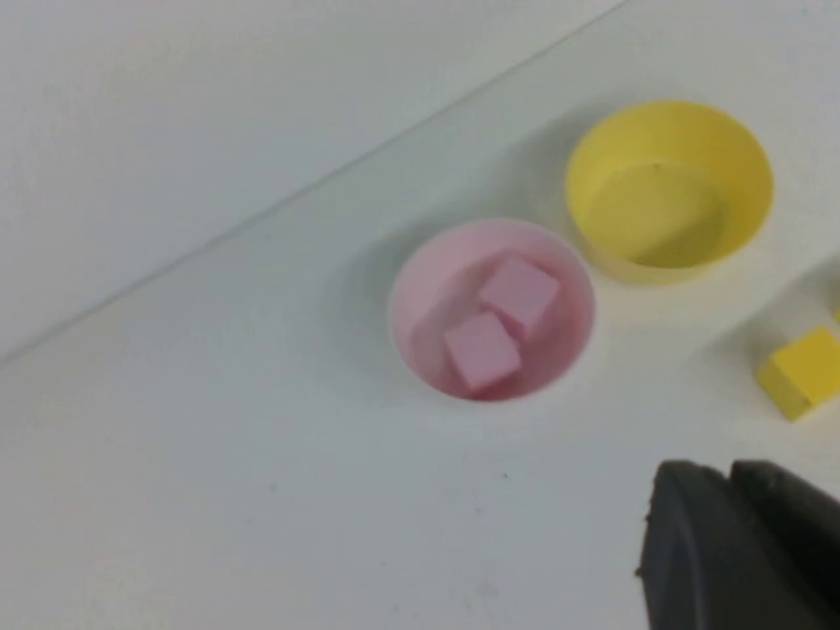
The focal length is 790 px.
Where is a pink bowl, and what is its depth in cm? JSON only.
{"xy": [436, 288], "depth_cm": 51.2}
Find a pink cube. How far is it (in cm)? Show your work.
Pixel: (482, 351)
Opposite edges: (466, 320), (498, 384)
Size in the image = sqrt((498 - 466)^2 + (384 - 320)^2) = 72 px
Real size: about 4.3 cm
Distance from the camera = focal length * real size / size in the image = 790 * 4.3 / 72 = 47.2 cm
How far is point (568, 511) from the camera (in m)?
0.455
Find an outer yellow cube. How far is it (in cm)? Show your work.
Pixel: (801, 377)
Opposite edges: (788, 345), (823, 401)
Size in the image = sqrt((823 - 788)^2 + (401 - 345)^2) = 66 px
Real size: about 3.7 cm
Distance from the camera = focal length * real size / size in the image = 790 * 3.7 / 66 = 44.3 cm
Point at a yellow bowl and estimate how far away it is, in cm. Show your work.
Pixel: (670, 183)
Opposite edges: (633, 107), (705, 266)
Size in the image = sqrt((705 - 633)^2 + (266 - 107)^2) = 175 px
Real size: about 11.6 cm
Distance from the camera = focal length * real size / size in the image = 790 * 11.6 / 175 = 52.4 cm
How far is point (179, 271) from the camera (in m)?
0.543
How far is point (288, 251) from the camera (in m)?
0.545
